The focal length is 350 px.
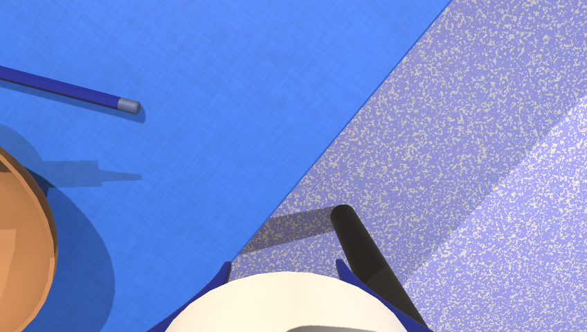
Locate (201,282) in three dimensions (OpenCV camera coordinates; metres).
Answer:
(-0.080, 0.101, 0.299)

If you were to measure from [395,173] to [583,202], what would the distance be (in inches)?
27.98

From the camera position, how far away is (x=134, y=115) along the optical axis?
261 millimetres

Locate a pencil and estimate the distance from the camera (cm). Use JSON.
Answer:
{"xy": [69, 90], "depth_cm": 24.5}

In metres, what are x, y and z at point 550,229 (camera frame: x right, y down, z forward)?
(0.944, 0.235, 1.270)

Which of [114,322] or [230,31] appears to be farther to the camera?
[114,322]

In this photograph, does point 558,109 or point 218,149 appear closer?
point 218,149

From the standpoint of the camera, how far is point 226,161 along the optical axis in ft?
0.899

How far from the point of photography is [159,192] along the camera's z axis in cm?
27.7

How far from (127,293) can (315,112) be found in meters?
0.221

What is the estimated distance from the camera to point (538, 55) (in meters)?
1.112

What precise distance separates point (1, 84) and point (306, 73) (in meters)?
0.221

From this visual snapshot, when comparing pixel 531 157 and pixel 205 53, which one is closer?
pixel 205 53

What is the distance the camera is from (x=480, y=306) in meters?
1.333

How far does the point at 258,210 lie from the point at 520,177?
4.070 feet

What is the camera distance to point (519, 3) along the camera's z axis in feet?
3.509

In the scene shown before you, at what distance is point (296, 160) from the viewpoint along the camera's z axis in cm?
27.7

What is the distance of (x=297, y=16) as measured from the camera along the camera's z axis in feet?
0.824
